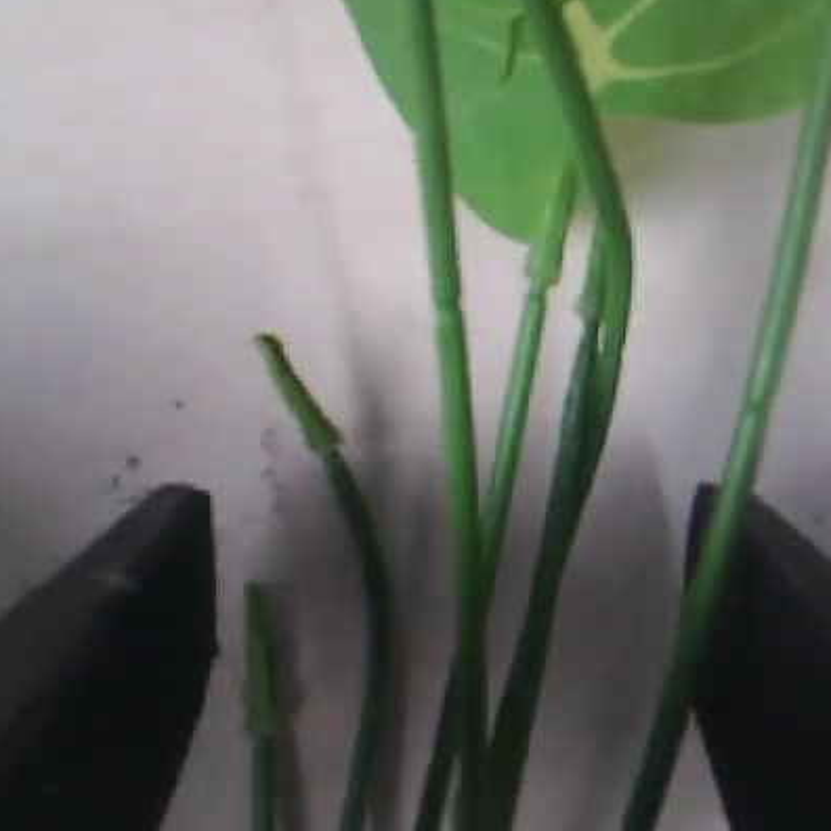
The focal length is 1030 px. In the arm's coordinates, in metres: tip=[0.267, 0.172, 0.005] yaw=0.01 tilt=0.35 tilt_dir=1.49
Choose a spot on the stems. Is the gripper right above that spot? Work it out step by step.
Stems: at (458, 454)
Where the gripper would land: (447, 519)
Error right in the image ≈ 0.001 m
Error up in the image ≈ 0.008 m
Image right, in the arm's axes = (cos(yaw), sin(yaw)) = (cos(0.01), sin(0.01)) = (1.000, 0.010)
Image up, in the arm's axes = (-sin(yaw), cos(yaw)) = (-0.010, 1.000)
Move = error right × image right + error up × image up = 0.001 × (1.000, 0.010) + 0.008 × (-0.010, 1.000) = (0.001, 0.008) m
Goal = tip + move = (0.267, 0.172) + (0.001, 0.008) = (0.268, 0.180) m
Length of the move = √(0.001² + 0.008²) = 0.008 m
Lined up (within 0.02 m)? 0.008 < 0.02, so yes
